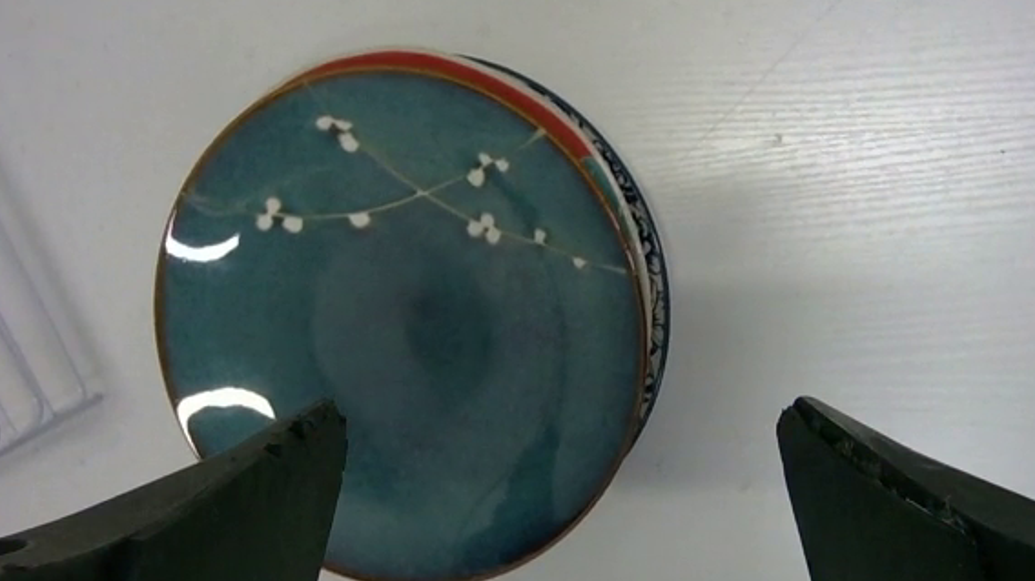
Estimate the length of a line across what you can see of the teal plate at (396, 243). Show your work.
Physical size ≈ 20.8 cm
Edge pixels: (214, 142), (609, 482)
Size in pixels = √((609 - 214)² + (482 - 142)²) = 521 px
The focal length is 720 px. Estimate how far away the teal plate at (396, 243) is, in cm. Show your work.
Depth = focal length × physical size / size in pixels = 720 × 20.8 / 521 = 28.7 cm
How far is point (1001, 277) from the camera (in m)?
0.276
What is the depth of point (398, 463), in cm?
30.4
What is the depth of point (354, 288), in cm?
29.8
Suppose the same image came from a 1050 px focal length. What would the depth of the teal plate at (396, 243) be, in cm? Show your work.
Depth = focal length × physical size / size in pixels = 1050 × 20.8 / 521 = 41.9 cm
